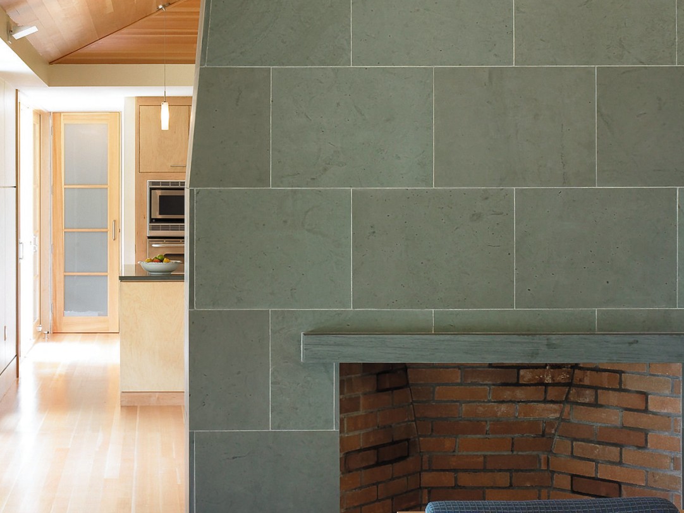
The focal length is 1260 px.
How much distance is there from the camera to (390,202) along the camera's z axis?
443 centimetres

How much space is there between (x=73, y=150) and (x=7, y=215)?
293cm

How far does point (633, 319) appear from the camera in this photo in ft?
14.5

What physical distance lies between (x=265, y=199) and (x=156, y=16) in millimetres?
5571

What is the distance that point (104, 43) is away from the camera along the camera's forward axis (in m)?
10.1

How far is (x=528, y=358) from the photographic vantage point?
4304 millimetres

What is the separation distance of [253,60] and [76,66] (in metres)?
6.44

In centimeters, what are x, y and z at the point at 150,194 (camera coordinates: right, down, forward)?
(-171, -56, 1157)

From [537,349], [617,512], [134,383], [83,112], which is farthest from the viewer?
[83,112]

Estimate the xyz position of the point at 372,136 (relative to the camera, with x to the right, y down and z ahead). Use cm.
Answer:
(11, -42, 443)

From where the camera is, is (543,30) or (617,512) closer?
(617,512)

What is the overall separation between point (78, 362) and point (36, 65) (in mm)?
2913

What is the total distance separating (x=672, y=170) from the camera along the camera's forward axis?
440cm

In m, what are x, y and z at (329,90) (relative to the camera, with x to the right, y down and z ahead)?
(-0.04, -0.58, 4.43)

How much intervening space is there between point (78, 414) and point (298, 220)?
15.1 feet

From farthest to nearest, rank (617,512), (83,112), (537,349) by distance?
(83,112), (537,349), (617,512)

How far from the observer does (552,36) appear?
173 inches

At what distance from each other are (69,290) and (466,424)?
8637 mm

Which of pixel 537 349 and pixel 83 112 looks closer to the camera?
pixel 537 349

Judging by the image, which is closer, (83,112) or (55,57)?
(55,57)

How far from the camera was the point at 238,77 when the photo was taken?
14.5 feet

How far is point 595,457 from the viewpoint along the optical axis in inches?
189

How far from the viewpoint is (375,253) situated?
444 centimetres
